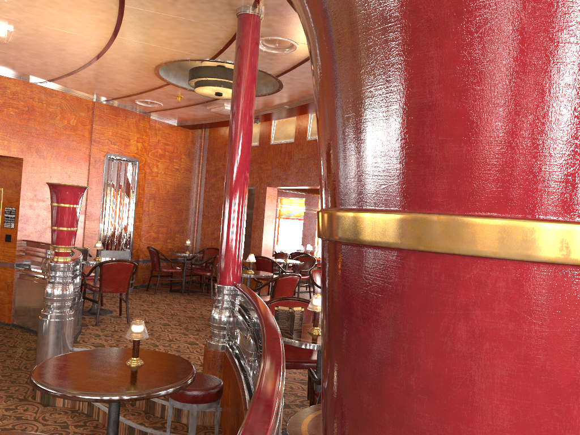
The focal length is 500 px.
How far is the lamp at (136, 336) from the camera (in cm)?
283.0
